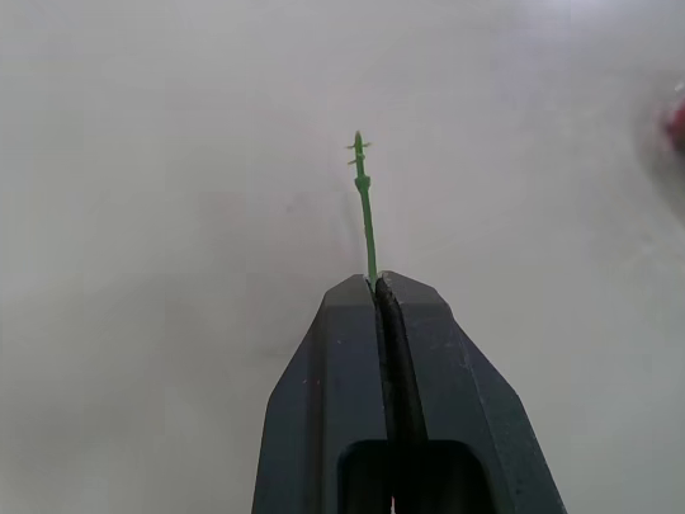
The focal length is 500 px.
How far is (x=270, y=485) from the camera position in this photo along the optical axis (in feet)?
0.19

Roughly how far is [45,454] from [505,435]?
0.280ft

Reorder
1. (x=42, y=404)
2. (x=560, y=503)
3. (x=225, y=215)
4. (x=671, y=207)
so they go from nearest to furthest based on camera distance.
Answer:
(x=560, y=503), (x=42, y=404), (x=225, y=215), (x=671, y=207)

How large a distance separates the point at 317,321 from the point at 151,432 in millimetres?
49

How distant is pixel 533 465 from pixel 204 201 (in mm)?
102

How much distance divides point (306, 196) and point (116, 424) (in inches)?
3.00

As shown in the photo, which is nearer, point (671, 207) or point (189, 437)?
point (189, 437)

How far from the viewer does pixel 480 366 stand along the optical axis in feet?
0.22

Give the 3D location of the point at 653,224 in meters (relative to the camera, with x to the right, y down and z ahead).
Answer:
(0.125, -0.013, 0.202)

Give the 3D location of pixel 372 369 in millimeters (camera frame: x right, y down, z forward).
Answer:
(4, 15, 66)

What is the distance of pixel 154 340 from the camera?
11.0 centimetres

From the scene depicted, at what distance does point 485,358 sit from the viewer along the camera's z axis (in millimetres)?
69

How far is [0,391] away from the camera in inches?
3.81

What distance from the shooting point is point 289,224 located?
13.7cm

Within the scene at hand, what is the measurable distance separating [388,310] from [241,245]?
6.2 cm

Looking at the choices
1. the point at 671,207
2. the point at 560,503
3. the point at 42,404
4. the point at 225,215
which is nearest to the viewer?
the point at 560,503

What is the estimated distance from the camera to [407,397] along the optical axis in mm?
64

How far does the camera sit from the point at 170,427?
0.10 m

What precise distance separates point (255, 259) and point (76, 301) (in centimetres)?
4.3

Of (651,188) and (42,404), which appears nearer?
(42,404)

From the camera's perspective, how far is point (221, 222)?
13.0cm

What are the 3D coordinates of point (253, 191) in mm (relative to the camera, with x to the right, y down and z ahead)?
(-25, -18, 138)

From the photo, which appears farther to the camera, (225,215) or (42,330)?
(225,215)
